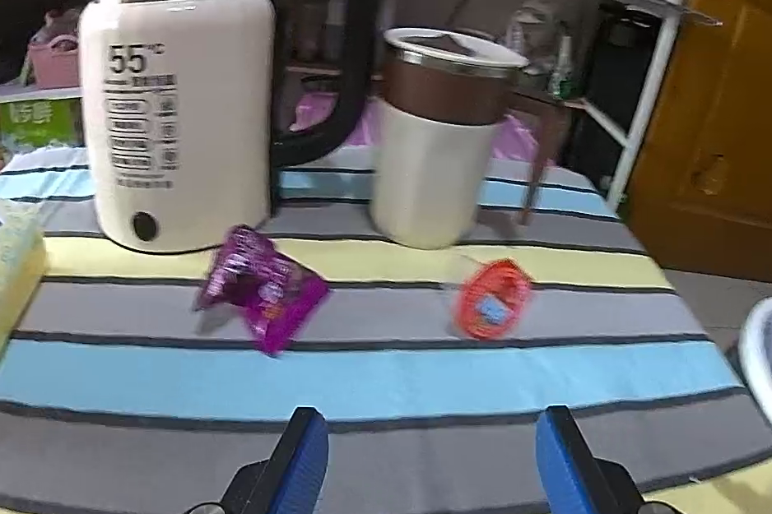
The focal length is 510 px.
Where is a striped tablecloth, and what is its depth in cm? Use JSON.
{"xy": [359, 368], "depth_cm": 25.2}
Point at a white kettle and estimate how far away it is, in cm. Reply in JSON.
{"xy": [178, 105], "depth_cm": 24.6}
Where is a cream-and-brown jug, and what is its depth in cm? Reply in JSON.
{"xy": [441, 146], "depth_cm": 29.8}
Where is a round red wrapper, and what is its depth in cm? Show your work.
Pixel: (490, 298)
Edges: (461, 332), (522, 271)
Size in the image = √((522 - 461)² + (332 - 271)²) = 86 px
Physical size ≈ 4.8 cm
Distance = focal length × physical size / size in the image = 510 × 4.8 / 86 = 28.5 cm
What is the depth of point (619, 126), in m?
1.122
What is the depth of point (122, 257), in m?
0.284
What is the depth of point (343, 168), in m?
0.428
